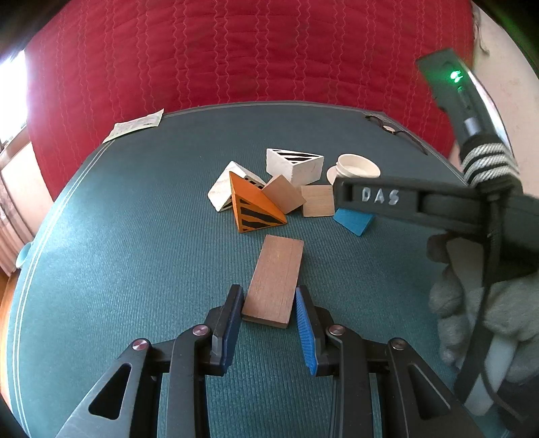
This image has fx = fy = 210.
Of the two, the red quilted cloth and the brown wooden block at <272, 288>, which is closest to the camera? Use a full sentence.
Between the red quilted cloth and the brown wooden block at <272, 288>, the one closer to the camera is the brown wooden block.
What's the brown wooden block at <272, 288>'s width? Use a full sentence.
A grasp on the brown wooden block at <272, 288> requires a jaw opening of about 2.6 cm.
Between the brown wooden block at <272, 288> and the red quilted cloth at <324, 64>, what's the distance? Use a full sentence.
The Euclidean distance from the brown wooden block at <272, 288> to the red quilted cloth at <324, 64> measures 57.6 cm.
